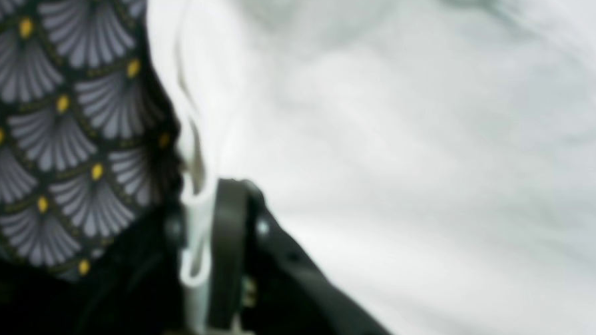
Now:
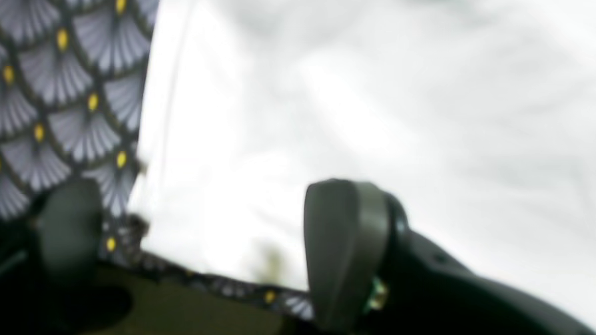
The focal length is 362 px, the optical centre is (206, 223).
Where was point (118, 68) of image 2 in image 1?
[94, 67]
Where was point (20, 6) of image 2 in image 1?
out of view
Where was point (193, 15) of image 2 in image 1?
[186, 7]
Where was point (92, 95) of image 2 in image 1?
[62, 96]
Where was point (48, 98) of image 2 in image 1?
[9, 96]
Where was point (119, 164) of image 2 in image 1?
[94, 180]
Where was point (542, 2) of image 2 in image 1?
[587, 17]
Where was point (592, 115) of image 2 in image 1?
out of view
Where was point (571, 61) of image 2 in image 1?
out of view
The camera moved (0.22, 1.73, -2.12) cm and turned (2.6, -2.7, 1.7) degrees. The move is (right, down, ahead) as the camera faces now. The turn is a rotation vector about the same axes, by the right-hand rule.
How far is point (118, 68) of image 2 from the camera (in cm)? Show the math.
Match in image 1: (94, 67)
Lens distortion: small
With the camera's turn undone = (94, 67) rotated by (-2.6, 2.7, -1.7) degrees = (110, 91)
Parallax in y = 91 - 68 = 23 px
Pixels from centre = 91 - 223 = -132 px
Depth = (focal length · move down - pixels from centre · move ahead) / parallax = (362 · 1.73 - (-132) · (-2.12)) / 23 = (626.26 - 279.84) / 23 = 346.42 / 23 = 15.1 cm
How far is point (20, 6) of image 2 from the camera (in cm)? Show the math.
Match in image 1: out of view, so can't triangulate
Estimated depth ≈ 15.2 cm
